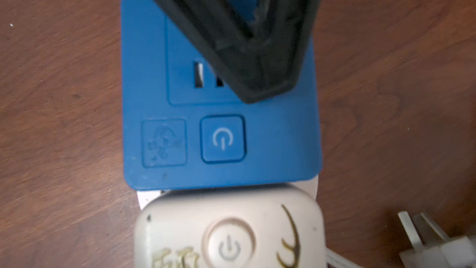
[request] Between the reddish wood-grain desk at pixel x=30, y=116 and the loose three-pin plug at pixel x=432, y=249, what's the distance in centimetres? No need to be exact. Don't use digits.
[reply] twenty-six centimetres
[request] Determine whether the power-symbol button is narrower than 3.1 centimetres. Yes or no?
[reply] yes
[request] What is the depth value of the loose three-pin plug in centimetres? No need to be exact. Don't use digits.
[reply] thirteen centimetres
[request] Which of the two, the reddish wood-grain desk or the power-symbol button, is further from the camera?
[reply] the reddish wood-grain desk
